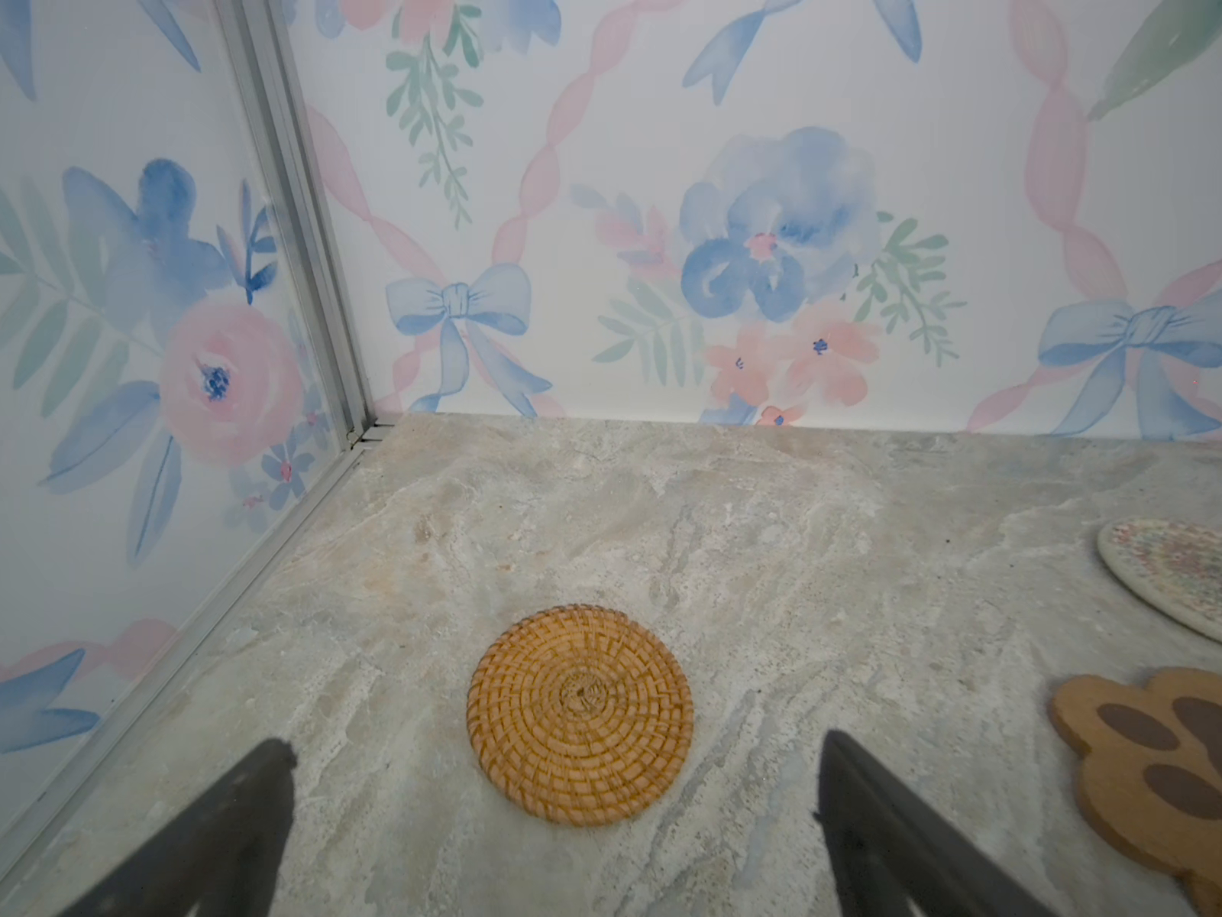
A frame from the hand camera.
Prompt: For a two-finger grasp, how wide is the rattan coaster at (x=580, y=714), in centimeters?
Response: 10.2 cm.

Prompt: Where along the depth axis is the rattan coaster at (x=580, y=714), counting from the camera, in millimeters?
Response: 236 mm.

